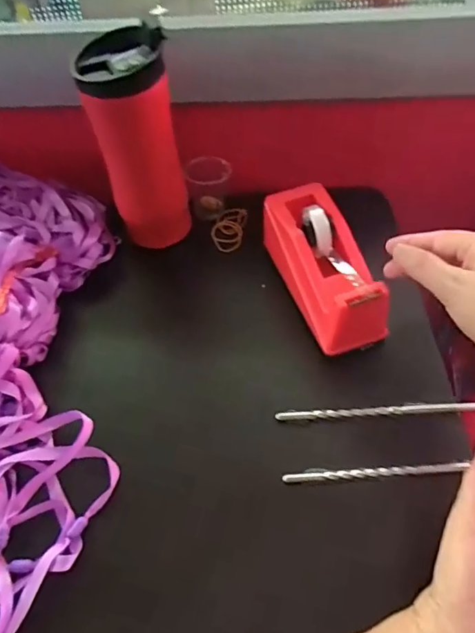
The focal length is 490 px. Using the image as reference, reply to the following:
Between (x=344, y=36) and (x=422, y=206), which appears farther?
(x=344, y=36)

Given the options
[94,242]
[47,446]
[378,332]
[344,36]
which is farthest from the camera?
[344,36]

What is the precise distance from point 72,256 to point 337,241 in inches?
10.22

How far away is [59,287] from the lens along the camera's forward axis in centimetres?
47.6

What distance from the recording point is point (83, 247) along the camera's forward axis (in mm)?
478

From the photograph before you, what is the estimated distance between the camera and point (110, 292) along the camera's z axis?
0.53 m

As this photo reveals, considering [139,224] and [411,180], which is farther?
[411,180]

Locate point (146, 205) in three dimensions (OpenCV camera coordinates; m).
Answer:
(-0.088, -0.107, 0.471)

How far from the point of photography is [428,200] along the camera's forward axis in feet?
1.87

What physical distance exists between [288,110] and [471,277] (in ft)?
0.96

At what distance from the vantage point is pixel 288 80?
2.401 ft

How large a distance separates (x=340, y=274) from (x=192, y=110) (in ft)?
0.74

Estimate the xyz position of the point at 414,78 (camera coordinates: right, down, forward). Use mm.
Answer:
(259, -348, 713)

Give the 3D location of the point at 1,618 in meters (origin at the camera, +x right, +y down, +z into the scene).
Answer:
(-0.155, 0.197, 0.319)

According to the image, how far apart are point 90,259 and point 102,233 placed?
0.03 meters

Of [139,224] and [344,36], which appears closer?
[139,224]

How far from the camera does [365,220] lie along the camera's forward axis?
1.802 feet

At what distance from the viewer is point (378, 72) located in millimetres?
721

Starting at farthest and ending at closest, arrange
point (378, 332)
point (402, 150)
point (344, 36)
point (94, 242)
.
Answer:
point (344, 36), point (402, 150), point (94, 242), point (378, 332)

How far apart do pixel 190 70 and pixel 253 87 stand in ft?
0.33

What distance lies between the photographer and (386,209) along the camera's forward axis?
0.55m

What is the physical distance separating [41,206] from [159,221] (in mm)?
140

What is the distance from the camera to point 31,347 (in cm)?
43.3
